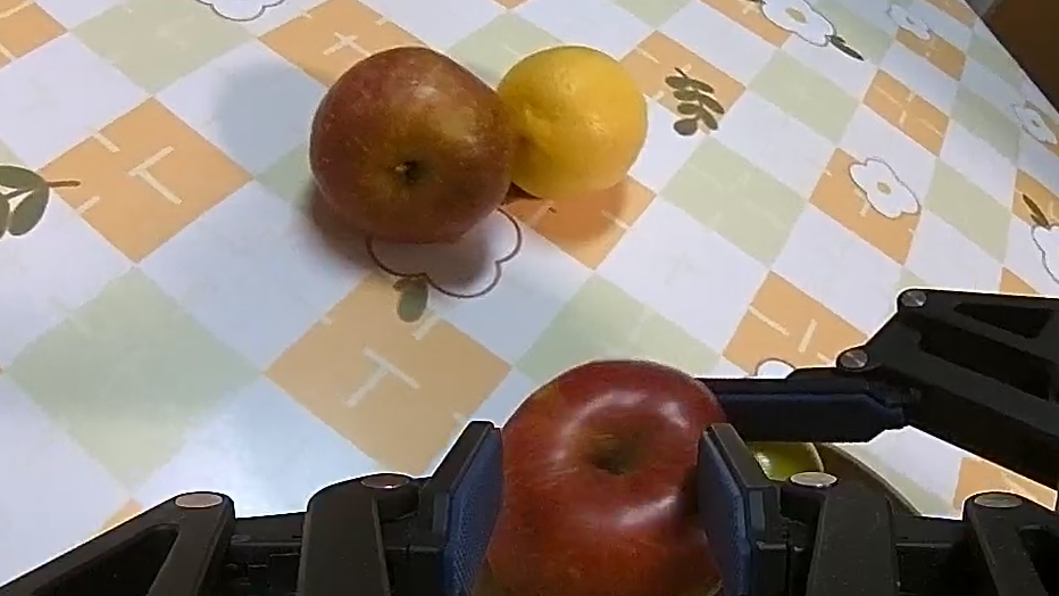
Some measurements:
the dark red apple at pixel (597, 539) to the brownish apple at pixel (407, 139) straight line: 0.141 metres
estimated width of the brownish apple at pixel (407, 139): 0.063 metres
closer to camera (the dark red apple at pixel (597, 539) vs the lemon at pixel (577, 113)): the dark red apple
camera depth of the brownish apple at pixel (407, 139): 0.247 metres
